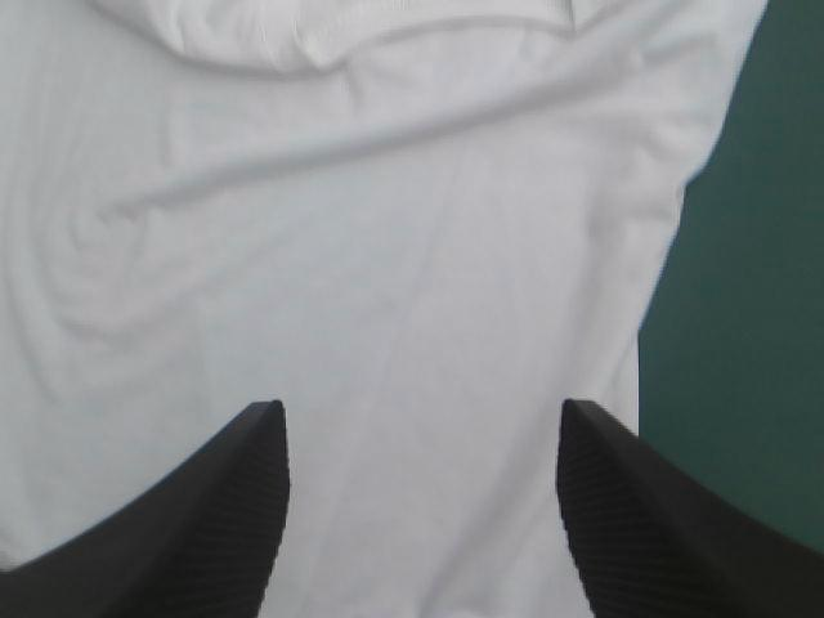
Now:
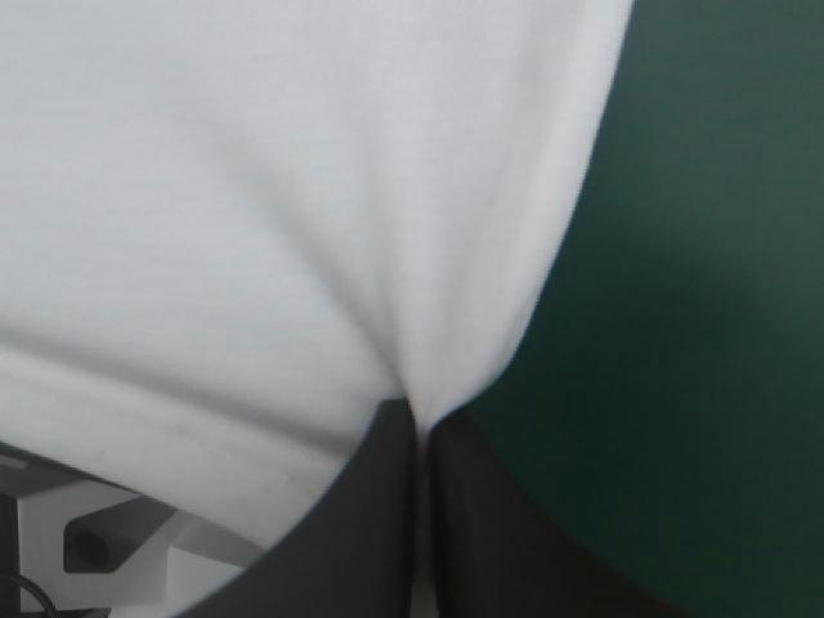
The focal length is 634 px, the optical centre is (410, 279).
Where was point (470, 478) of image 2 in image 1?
on the gripper
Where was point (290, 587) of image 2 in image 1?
on the gripper
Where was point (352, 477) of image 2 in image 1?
on the gripper
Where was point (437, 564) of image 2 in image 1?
on the gripper
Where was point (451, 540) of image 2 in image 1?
on the gripper
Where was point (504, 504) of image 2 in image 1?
on the gripper
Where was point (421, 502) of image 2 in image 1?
on the gripper
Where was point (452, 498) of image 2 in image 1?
on the gripper
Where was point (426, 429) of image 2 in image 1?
on the gripper
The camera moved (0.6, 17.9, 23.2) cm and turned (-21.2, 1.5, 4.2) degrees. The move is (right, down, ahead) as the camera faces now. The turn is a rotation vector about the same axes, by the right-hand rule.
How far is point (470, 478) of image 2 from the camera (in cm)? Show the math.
In image 1: it moves with the camera, so can't triangulate
Estimated depth ≈ 8.9 cm
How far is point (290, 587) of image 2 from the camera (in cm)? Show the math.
In image 1: it moves with the camera, so can't triangulate
Estimated depth ≈ 6.4 cm
